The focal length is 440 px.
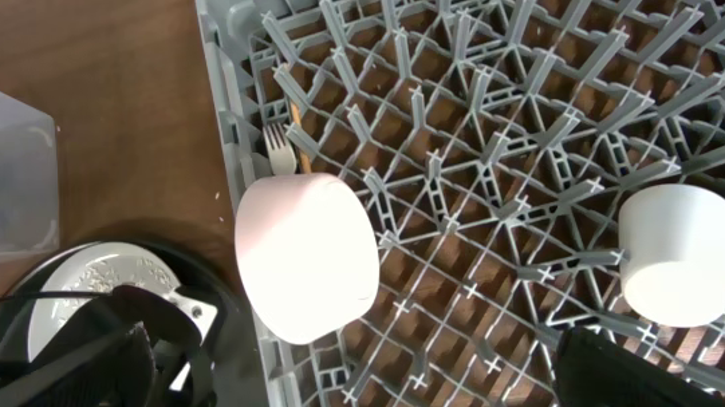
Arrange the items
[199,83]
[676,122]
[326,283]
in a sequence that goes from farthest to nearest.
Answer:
1. [199,83]
2. [676,122]
3. [326,283]

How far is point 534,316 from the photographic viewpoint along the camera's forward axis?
383mm

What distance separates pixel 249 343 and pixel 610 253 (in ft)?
1.068

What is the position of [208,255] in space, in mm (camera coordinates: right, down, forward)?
(-161, 54, 453)

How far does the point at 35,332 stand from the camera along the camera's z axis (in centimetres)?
44.5

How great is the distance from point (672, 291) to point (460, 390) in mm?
189

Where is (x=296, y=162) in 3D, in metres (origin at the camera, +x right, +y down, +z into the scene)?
(-0.065, -0.041, 0.431)

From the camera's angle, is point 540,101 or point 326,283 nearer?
point 326,283

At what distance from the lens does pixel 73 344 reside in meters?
0.197

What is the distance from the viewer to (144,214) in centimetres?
47.1

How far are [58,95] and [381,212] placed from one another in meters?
0.422

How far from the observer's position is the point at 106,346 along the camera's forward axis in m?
0.079

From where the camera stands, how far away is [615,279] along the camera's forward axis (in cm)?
37.7

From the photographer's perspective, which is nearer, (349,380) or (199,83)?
(349,380)

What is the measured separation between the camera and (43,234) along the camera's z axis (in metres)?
0.459

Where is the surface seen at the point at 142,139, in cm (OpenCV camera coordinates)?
(-25.0, -7.2, 48.5)

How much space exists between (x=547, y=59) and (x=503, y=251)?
0.551 feet

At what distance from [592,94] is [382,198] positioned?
0.221 m

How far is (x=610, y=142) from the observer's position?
39.1 cm

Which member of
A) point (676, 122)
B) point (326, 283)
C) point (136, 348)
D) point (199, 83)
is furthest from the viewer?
point (199, 83)

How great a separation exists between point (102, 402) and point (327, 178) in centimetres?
21.3

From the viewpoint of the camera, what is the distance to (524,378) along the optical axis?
0.386m

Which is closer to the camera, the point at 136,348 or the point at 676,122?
the point at 136,348
